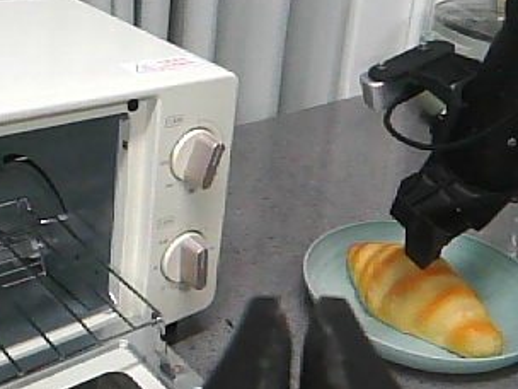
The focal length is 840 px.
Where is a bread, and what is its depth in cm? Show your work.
Position in the image: (430, 302)
Opposite edges: (348, 264), (496, 325)
Span in pixels = sqrt((496 - 348)^2 + (325 - 264)^2) = 160 px
Actual span: about 13.1 cm
Distance from the camera = focal length * actual span / span in pixels = 840 * 13.1 / 160 = 68.8 cm
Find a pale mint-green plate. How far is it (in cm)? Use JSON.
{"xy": [517, 299], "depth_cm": 70.3}
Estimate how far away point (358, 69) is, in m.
1.163
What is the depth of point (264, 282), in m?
0.692
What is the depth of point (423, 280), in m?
0.641
